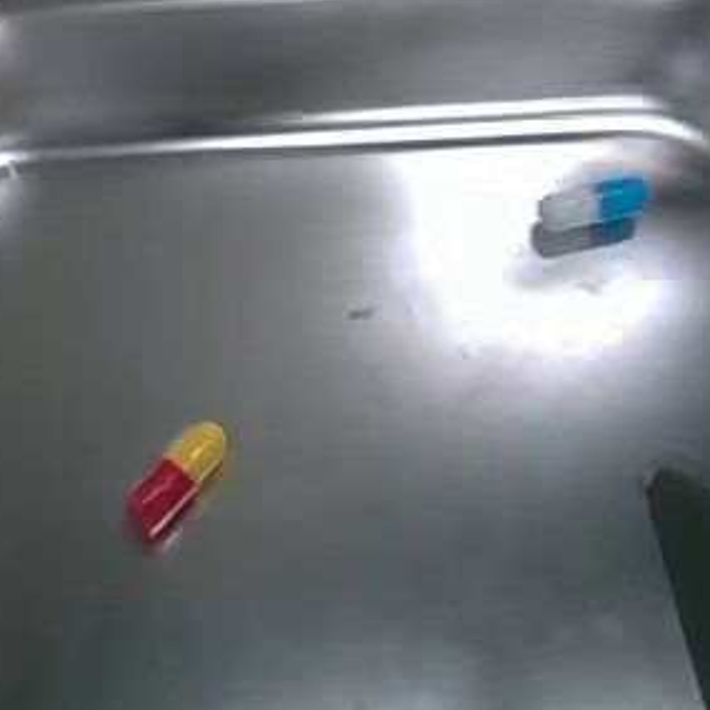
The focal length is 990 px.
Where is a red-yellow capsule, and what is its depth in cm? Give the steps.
Pixel: (176, 481)
Edge pixels: (137, 524), (221, 428)
Size in pixels = √((221 - 137)² + (524 - 428)²) = 128 px
Actual size ≈ 2.0 cm
Depth = focal length × actual size / size in pixels = 990 × 2.0 / 128 = 15.5 cm
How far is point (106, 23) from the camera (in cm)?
19.7
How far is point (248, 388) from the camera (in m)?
0.168
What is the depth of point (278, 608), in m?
0.146
